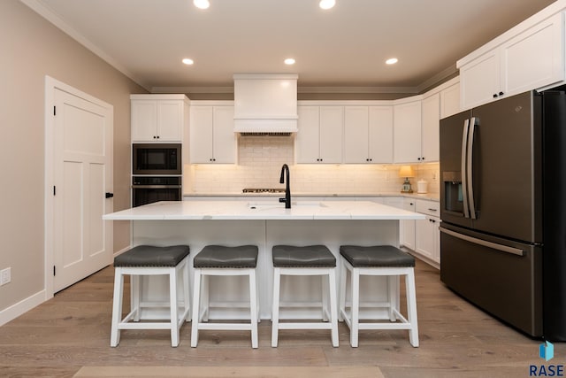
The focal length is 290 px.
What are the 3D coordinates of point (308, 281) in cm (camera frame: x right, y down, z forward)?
(19, 71, 225)

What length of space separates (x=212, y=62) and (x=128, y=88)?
1.38m

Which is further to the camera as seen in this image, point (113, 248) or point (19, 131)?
point (113, 248)

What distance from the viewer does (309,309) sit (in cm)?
224

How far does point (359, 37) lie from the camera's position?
3.19 meters

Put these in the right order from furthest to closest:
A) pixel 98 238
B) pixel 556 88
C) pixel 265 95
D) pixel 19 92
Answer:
pixel 265 95, pixel 98 238, pixel 19 92, pixel 556 88

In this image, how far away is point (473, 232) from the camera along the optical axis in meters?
2.47

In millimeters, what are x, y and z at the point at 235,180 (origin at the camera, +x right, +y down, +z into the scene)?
(-795, -149, 4910)

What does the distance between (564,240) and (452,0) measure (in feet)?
6.92

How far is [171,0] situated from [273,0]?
2.92 ft

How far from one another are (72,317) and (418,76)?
16.7ft

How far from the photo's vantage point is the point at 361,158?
4641 mm

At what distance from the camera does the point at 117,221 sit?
3984mm

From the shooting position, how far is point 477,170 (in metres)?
2.39

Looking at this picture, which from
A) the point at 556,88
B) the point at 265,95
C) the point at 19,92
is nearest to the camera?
the point at 556,88

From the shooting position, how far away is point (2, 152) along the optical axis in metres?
2.26

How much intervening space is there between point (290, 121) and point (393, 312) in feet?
9.42

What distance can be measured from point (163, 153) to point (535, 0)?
4429mm

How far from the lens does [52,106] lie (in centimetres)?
275

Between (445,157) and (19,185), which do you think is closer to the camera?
(19,185)

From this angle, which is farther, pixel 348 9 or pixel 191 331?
pixel 348 9

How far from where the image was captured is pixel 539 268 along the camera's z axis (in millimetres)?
1957

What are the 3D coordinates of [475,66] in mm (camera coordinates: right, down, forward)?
(1829, -1160, 2779)
